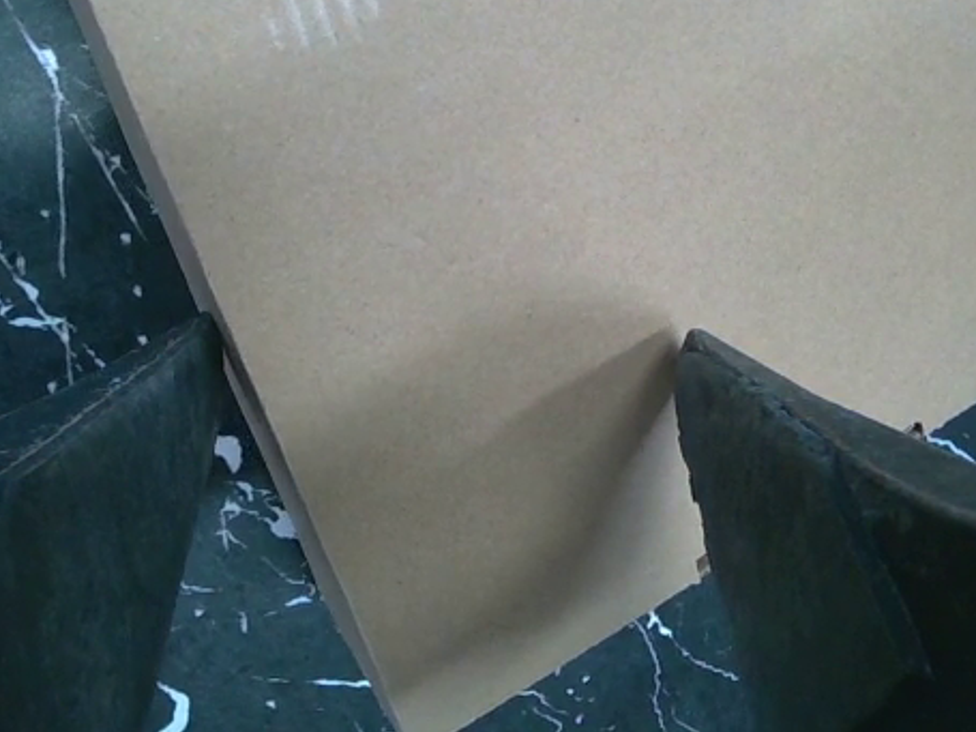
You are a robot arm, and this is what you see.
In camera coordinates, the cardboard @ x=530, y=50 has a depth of 135 mm.
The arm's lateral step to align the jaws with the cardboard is 13 mm right.
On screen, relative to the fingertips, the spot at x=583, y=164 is higher.
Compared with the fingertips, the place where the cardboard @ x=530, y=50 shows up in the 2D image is higher.
